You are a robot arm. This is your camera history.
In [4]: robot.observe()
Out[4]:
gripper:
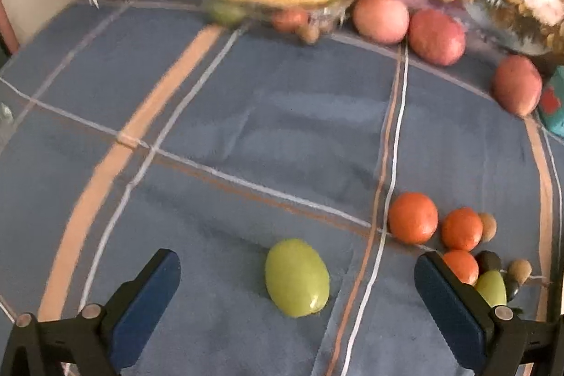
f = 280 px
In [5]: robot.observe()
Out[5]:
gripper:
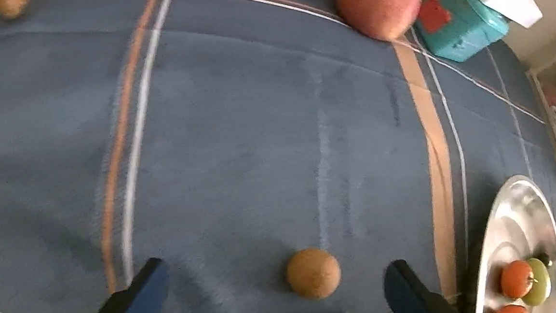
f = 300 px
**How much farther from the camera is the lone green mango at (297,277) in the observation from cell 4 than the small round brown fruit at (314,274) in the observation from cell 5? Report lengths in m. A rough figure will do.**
0.02 m

